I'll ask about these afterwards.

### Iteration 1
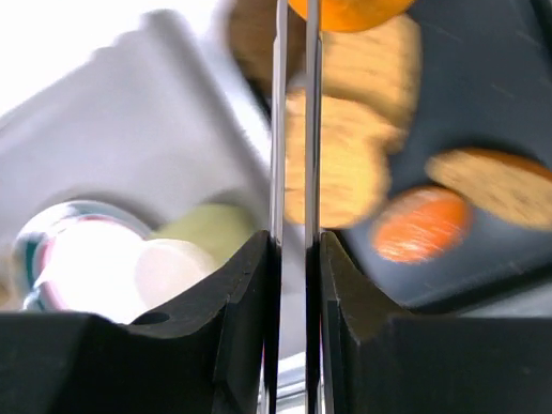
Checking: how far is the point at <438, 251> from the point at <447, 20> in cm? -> 20.3 cm.
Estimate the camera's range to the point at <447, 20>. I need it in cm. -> 31.8 cm.
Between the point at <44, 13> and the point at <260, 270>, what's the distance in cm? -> 42.9 cm.

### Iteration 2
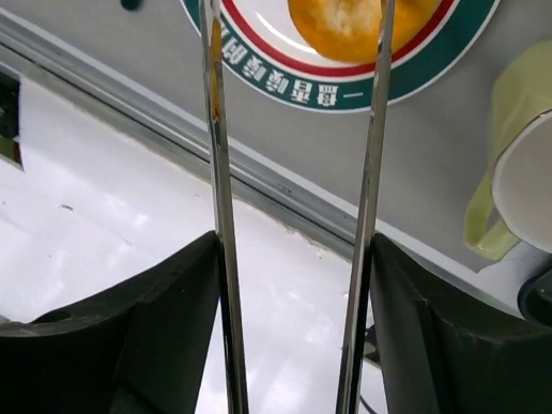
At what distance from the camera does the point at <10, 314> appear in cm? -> 72.3 cm.
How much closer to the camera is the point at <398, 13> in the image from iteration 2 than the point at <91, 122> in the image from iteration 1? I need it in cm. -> 20.7 cm.
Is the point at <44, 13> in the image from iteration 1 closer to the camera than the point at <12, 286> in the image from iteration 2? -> Yep.
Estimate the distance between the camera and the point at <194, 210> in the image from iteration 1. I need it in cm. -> 43.6 cm.
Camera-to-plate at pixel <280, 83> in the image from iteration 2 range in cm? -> 28.8 cm.
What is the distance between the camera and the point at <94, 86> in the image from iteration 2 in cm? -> 37.3 cm.
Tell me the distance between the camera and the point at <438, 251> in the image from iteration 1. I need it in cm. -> 38.4 cm.
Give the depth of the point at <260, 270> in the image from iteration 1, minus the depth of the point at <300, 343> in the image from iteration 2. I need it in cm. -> -40.1 cm.
